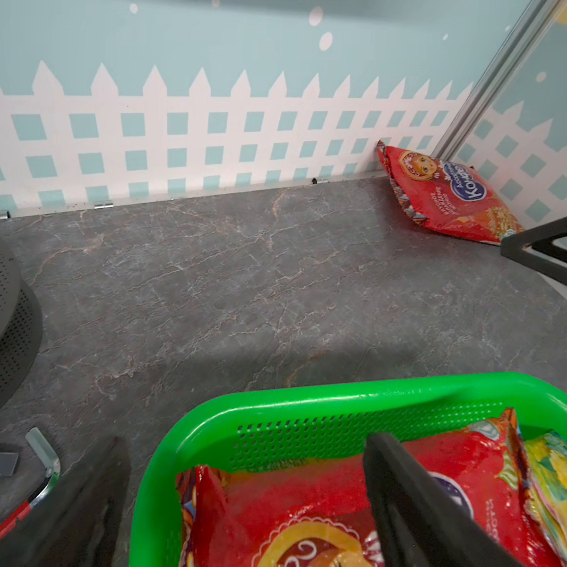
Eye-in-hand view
What is the depth gap between the gripper fingertips and the green basket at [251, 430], along the approach direction only? Answer in a sentence.

The fingertips would come level with the green basket after a forward move of 94 millimeters.

Could you estimate how far the glossy red candy bag at [288, 516] is from the camera? Answer in a sentence.

The glossy red candy bag at [288, 516] appears at a camera distance of 160 millimeters.

How far does the glossy red candy bag at [288, 516] sit to either side of the jaws? Answer in a sentence.

Laterally, the glossy red candy bag at [288, 516] lies away from the gripper tips by 24 millimeters to the right.

